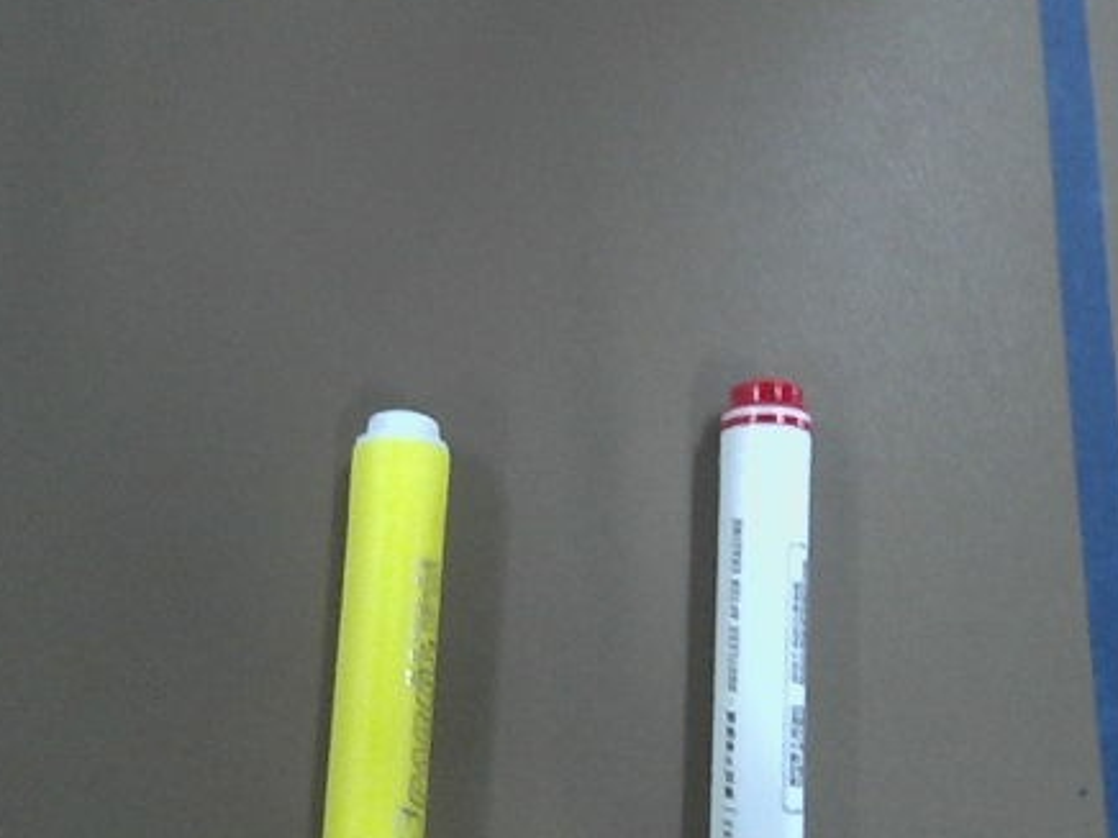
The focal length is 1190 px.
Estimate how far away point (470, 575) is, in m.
0.194
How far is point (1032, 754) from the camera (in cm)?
20.2
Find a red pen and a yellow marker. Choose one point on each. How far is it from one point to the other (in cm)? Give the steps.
Red pen: at (757, 744), depth: about 18.2 cm
Yellow marker: at (391, 770), depth: about 17.6 cm
Difference in the image plane: about 5.5 cm
Depth difference = 18.2 - 17.6 = 0.6 cm
Distance = sqrt(difference in the image plane^2 + depth difference^2) = sqrt(5.5^2 + 0.6^2) = 5.5 cm
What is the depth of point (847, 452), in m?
0.206
